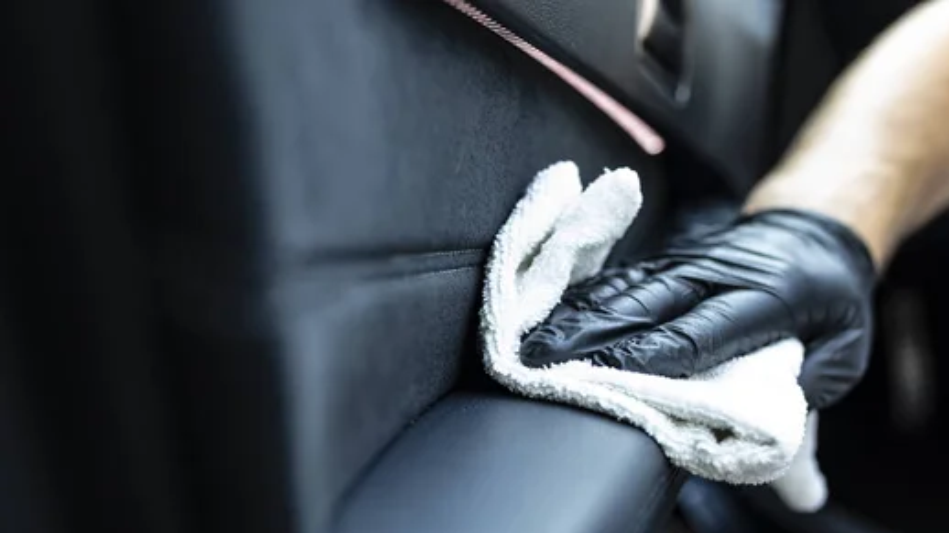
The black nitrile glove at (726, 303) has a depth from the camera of 87.5 centimeters.
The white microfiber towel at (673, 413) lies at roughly 82.1 centimeters from the camera.
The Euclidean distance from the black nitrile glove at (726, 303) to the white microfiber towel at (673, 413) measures 8.1 centimeters.
